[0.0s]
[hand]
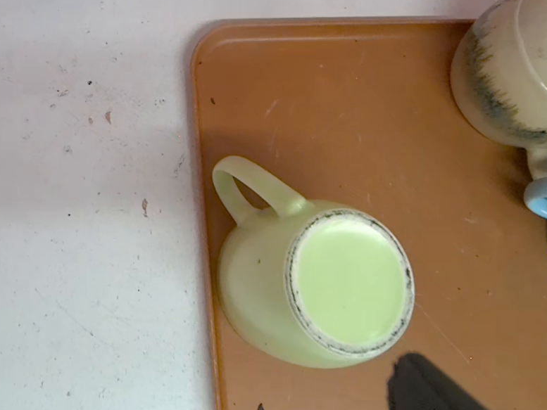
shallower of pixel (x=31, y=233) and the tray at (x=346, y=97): pixel (x=31, y=233)
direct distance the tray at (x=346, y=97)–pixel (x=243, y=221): 12.5 centimetres
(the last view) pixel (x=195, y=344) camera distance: 30.4 centimetres
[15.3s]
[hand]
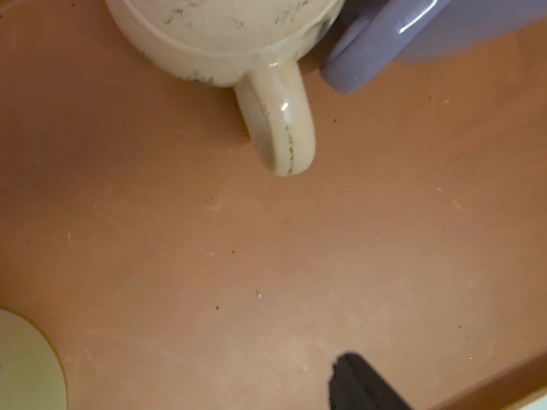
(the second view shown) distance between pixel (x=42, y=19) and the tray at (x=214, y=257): 14.0 centimetres
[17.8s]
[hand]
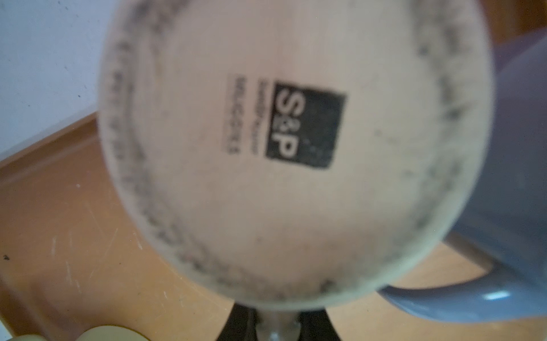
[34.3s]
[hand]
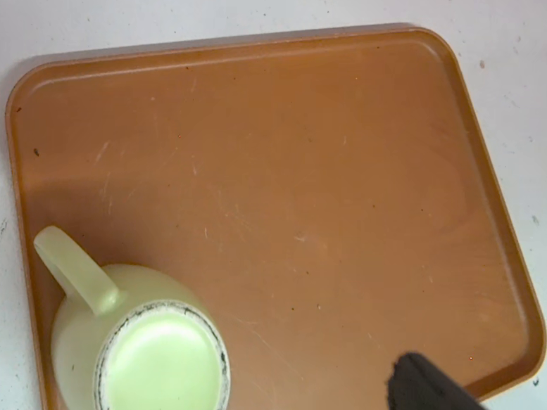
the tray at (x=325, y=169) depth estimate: 37.7 centimetres
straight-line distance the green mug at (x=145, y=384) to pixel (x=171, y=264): 11.8 centimetres
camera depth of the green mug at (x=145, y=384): 19.7 centimetres
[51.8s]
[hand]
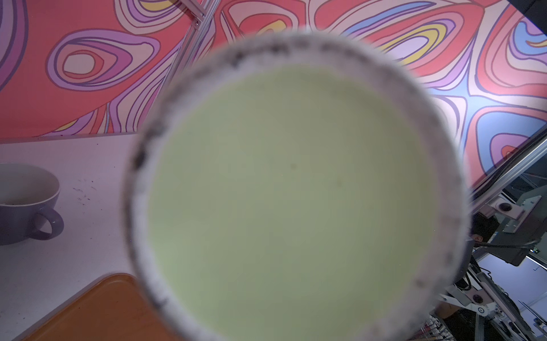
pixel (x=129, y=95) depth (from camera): 60.7 centimetres
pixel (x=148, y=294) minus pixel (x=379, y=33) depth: -48.8 centimetres
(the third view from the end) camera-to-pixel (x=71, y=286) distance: 14.4 centimetres
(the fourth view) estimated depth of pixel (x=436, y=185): 42.9 centimetres
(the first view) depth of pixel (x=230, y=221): 31.8 centimetres
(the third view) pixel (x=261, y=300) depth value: 3.8 centimetres
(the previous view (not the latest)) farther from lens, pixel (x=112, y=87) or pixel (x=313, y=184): pixel (x=313, y=184)
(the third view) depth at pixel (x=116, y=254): 13.7 centimetres
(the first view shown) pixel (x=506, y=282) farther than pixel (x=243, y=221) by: 7.6 centimetres
